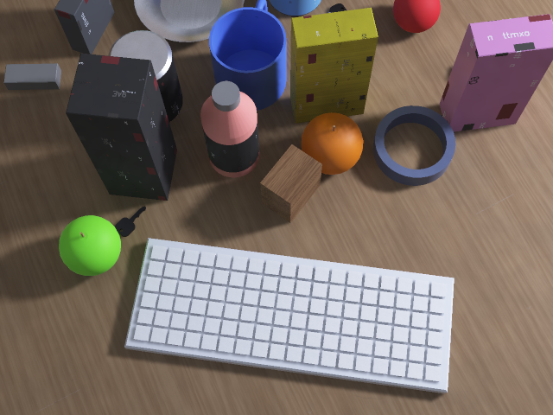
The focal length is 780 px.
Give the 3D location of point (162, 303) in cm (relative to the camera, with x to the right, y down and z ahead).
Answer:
(-12.8, 10.9, 87.7)

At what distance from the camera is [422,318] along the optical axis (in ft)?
2.846

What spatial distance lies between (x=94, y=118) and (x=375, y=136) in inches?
13.84

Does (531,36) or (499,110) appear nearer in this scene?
(531,36)

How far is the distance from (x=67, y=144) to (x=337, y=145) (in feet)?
1.115

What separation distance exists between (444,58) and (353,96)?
159mm

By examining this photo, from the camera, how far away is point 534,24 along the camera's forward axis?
0.825 m

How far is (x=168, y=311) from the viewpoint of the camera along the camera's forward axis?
34.51 inches

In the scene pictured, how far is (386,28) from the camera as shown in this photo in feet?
3.381

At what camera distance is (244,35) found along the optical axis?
98.6 centimetres

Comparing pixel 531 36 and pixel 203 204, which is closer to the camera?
pixel 531 36

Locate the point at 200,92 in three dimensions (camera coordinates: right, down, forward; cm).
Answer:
(-9.7, -14.8, 99.8)

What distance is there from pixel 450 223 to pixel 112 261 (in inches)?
15.67

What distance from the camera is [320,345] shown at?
85.7 cm

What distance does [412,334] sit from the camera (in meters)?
0.861

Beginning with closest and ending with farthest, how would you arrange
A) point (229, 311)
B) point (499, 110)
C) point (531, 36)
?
point (531, 36) < point (229, 311) < point (499, 110)

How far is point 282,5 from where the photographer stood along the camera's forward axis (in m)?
1.020
